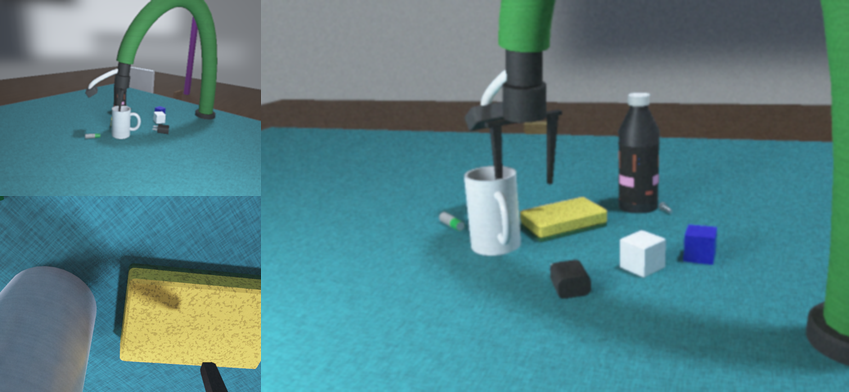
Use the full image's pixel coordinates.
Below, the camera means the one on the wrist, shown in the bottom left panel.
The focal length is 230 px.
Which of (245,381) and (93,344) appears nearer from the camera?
(93,344)

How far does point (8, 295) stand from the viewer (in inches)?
4.74

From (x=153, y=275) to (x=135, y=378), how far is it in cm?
11.8

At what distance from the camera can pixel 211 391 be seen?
9.7 cm

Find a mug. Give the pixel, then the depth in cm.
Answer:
[45,331], 10.2 cm

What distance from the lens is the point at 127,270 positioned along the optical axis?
5.99 inches

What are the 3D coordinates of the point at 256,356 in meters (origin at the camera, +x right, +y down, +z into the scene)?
(0.091, 0.045, 0.164)

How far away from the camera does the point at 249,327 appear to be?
149 mm

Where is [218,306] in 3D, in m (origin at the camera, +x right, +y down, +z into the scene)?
(0.054, 0.008, 0.139)

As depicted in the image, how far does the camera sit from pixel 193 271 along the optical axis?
14.8 cm

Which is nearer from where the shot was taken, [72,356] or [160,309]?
[72,356]

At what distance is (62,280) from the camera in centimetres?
14.1

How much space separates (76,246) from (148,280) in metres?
0.05

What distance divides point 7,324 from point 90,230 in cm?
7.1

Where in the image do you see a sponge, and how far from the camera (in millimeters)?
[191,316], 143 millimeters

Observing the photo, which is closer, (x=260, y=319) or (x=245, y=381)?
(x=260, y=319)

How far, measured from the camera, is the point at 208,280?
0.14 m

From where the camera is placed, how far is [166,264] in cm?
15.0

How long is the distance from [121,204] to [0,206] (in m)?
0.07
